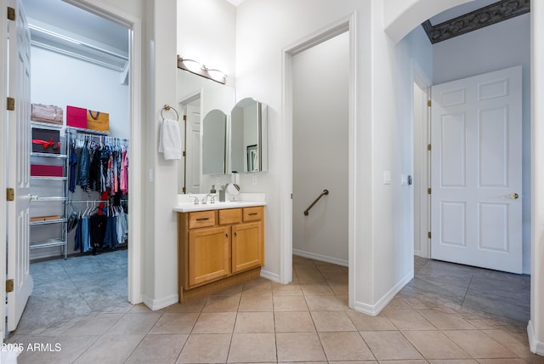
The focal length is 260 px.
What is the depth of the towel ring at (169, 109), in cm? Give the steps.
Edge pixels: (160, 114), (178, 114)
Real size: about 15.8 cm
Size in pixels = 178 - 160 = 18 px
Depth = focal length * real size / size in pixels = 260 * 15.8 / 18 = 228.2 cm
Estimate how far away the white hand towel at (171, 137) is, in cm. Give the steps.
Edge pixels: (170, 119), (170, 160)
Real size: about 33.7 cm
Size in pixels = 160 - 119 = 41 px
Depth = focal length * real size / size in pixels = 260 * 33.7 / 41 = 213.7 cm
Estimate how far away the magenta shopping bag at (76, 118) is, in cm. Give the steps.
Edge pixels: (76, 106), (76, 128)
Real size: about 30.1 cm
Size in pixels = 128 - 106 = 22 px
Depth = focal length * real size / size in pixels = 260 * 30.1 / 22 = 355.7 cm
